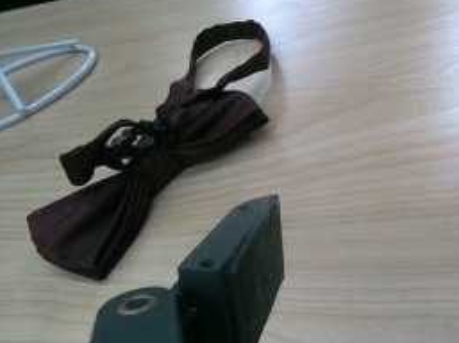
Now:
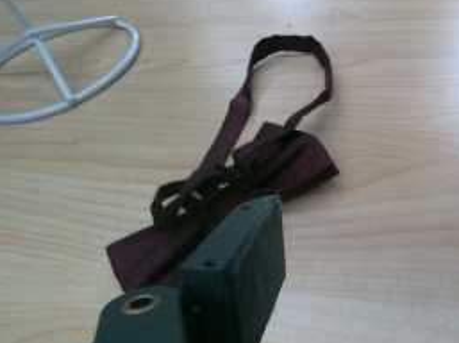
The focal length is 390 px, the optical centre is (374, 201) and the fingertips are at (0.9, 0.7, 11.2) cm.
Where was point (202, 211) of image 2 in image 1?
[125, 167]
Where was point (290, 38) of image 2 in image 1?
[231, 25]
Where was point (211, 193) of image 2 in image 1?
[128, 144]
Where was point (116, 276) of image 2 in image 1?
[33, 240]
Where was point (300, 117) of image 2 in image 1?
[232, 80]
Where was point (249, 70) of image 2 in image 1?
[192, 59]
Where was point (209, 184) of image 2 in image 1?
[124, 134]
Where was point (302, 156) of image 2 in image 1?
[231, 111]
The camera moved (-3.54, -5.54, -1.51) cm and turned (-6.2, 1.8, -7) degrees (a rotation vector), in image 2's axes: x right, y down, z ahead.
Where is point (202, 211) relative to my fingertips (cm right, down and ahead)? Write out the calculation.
Match in image 1: (125, 167)
Lens distortion: small
With the camera's turn undone = (125, 167) rotated by (6.2, -1.8, 7) degrees = (111, 90)
Disparity in y = 90 − 211 = -121 px
Pixels from centre = 90 − 201 = -111 px
Depth = (focal length × move down − pixels from centre × move ahead) ÷ disparity = (390 × (-5.54) − (-111) × (-1.51)) ÷ (-121) = (-2160.6 − 167.61) ÷ (-121) = -2328.21 ÷ (-121) = 19.2 cm
Right of the camera = (x − centre x) × depth ÷ focal length = (202 − 374) × 19.2 ÷ 390 = -8.5 cm
Down from the camera = (y − centre y) × depth ÷ focal length = (211 − 201) × 19.2 ÷ 390 = 0.5 cm
Offset = (right, down, depth) − fingertips = (-8.5, 0.5, 19.2) − (0.9, 0.7, 11.2) = (-9.4, -0.2, 8.0) cm
Between the fingers? no
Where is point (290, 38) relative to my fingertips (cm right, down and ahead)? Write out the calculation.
Match in image 1: (231, 25)
Lens distortion: small
With the camera's turn undone = (231, 25) rotated by (6.2, -1.8, 7) degrees = (235, -50)
Disparity in y = -50 − 38 = -88 px
Pixels from centre = -50 − 201 = -251 px
Depth = (focal length × move down − pixels from centre × move ahead) ÷ disparity = (390 × (-5.54) − (-251) × (-1.51)) ÷ (-88) = (-2160.6 − 379.01) ÷ (-88) = -2539.61 ÷ (-88) = 28.9 cm
Right of the camera = (x − centre x) × depth ÷ focal length = (290 − 374) × 28.9 ÷ 390 = -6.2 cm
Down from the camera = (y − centre y) × depth ÷ focal length = (38 − 201) × 28.9 ÷ 390 = -12.1 cm
Offset = (right, down, depth) − fingertips = (-6.2, -12.1, 28.9) − (0.9, 0.7, 11.2) = (-7.1, -12.8, 17.7) cm
Between the fingers? no
